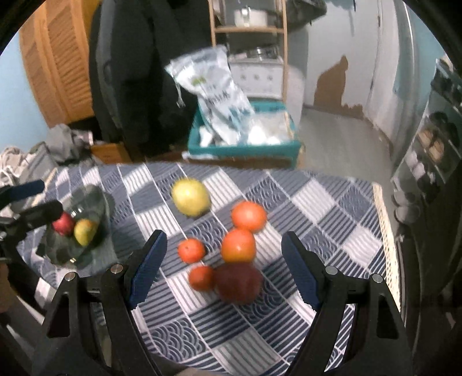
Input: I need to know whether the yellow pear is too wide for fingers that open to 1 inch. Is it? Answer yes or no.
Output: yes
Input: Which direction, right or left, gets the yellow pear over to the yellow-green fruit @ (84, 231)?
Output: left
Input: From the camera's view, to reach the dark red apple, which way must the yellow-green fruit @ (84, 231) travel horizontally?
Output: right
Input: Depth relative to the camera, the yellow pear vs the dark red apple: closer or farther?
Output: farther
